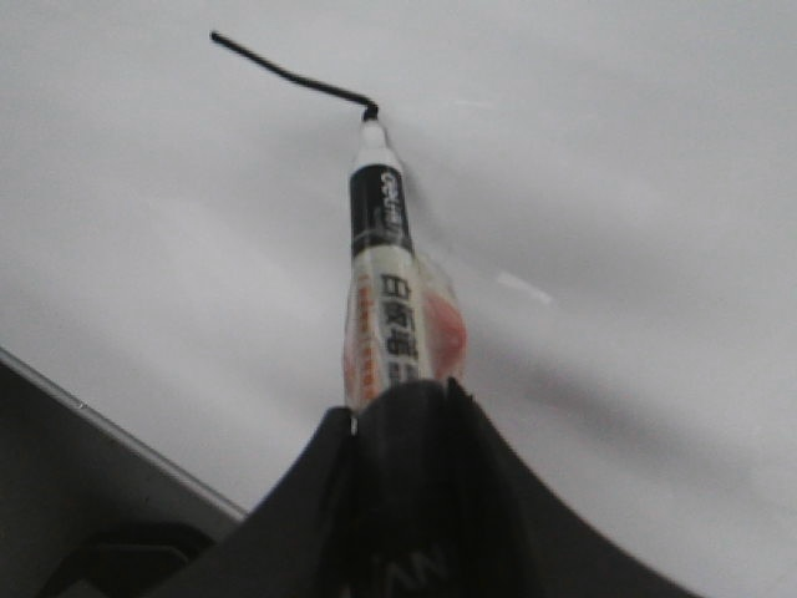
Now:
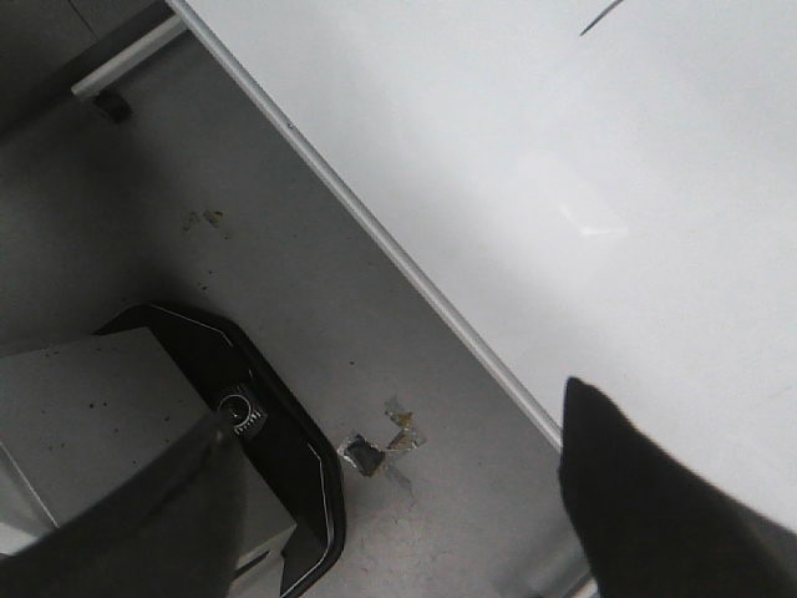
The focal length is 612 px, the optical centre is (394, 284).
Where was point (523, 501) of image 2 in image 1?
out of view
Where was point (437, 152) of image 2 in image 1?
[226, 414]
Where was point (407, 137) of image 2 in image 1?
[191, 403]
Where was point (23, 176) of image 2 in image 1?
out of view
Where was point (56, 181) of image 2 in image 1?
out of view
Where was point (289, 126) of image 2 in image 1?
[85, 402]
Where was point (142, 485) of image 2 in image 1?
on the gripper
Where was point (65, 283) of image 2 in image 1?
[1, 543]
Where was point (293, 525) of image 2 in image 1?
out of view
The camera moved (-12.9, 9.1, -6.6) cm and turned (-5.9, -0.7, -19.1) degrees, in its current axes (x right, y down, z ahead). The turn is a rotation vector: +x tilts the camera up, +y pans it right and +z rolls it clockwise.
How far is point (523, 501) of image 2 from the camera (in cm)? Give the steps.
In image 1: out of view, so can't triangulate
Depth ≈ 106.4 cm
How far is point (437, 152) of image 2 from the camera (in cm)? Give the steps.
In image 1: (226, 414)
Lens distortion: small
Without the rotation = (226, 414) rotated by (5.9, 0.7, 19.1) degrees = (213, 291)
Shift in x = 213 − 437 = -224 px
Pixels from centre = 213 − 394 = -181 px
Depth = (focal length × move right − pixels from centre × move ahead) ÷ shift = (612 × (-12.9) − (-181) × (-6.6)) ÷ (-224) = (-7894.8 − 1194.6) ÷ (-224) = -9089.4 ÷ (-224) = 40.6 cm
